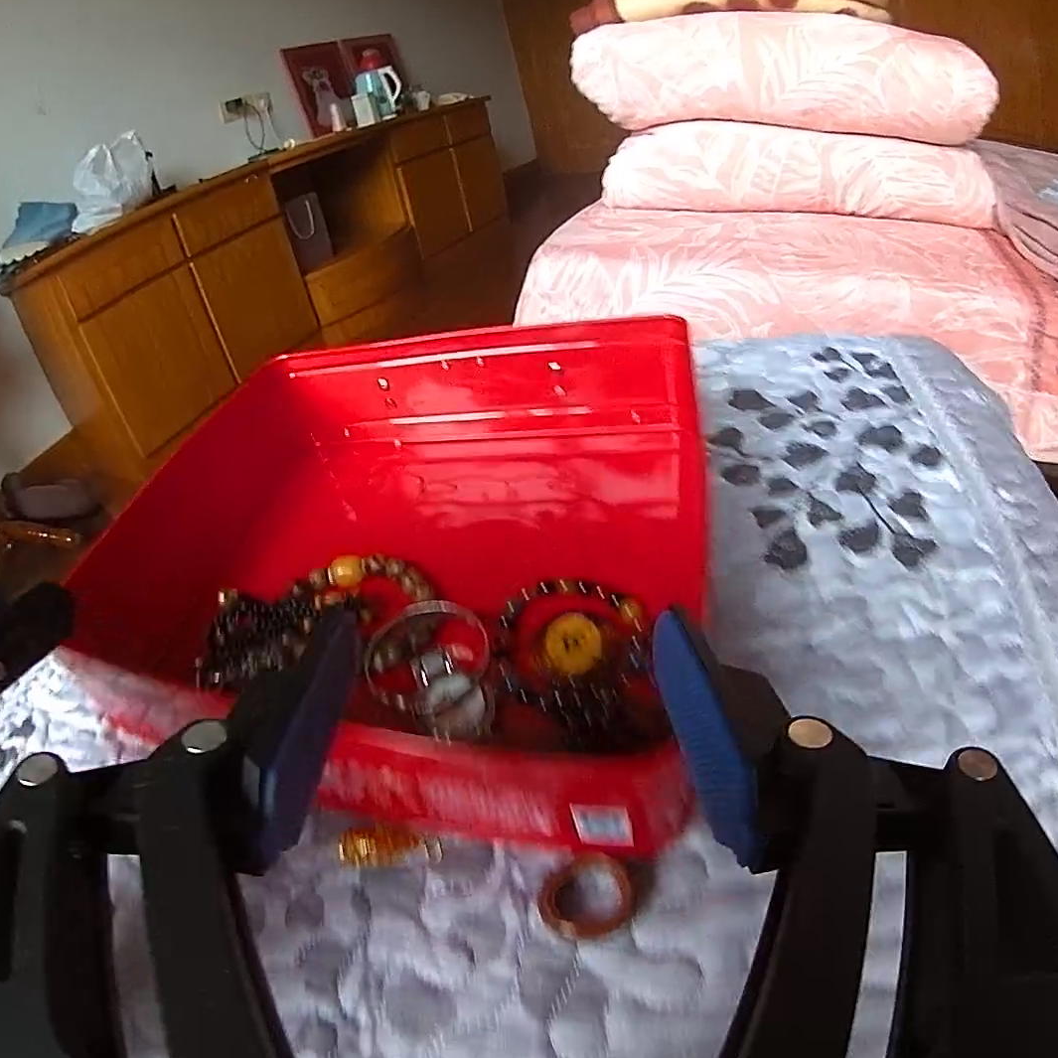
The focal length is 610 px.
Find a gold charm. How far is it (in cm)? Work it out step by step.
Position in the image: (573, 640)
Edges: (542, 644), (603, 644)
Size in pixels = 603 - 542 = 61 px
True size ≈ 2.2 cm
Distance = focal length · true size / size in pixels = 610 · 2.2 / 61 = 22.0 cm
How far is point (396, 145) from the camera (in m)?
2.105
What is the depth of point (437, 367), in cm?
33.1
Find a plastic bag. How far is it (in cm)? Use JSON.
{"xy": [115, 173], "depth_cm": 127.8}
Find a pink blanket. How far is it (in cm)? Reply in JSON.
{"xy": [783, 71], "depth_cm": 64.3}
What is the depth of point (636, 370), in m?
0.304
